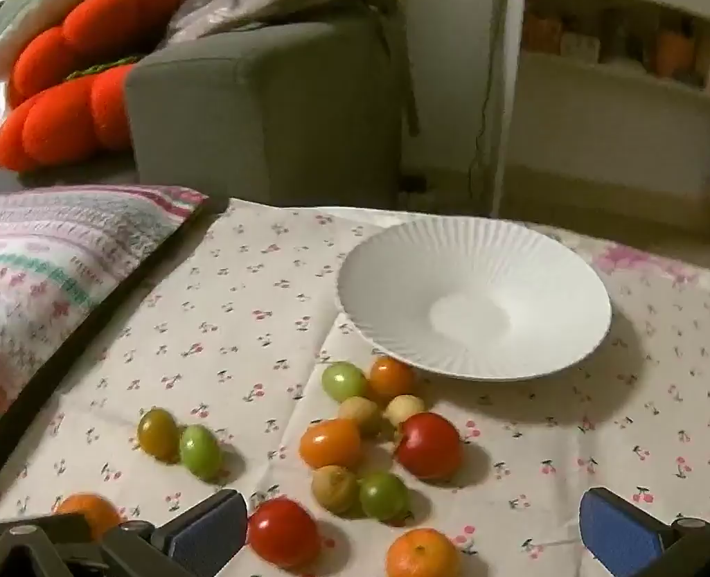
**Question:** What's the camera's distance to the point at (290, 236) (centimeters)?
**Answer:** 53.8 cm

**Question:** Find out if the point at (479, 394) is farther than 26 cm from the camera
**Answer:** Yes

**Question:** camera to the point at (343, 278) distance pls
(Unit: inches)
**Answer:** 15.7 in

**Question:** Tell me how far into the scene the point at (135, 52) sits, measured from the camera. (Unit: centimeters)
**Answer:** 73.8 cm

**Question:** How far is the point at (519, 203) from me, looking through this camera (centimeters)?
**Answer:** 137.8 cm

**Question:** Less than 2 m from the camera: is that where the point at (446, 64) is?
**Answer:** Yes

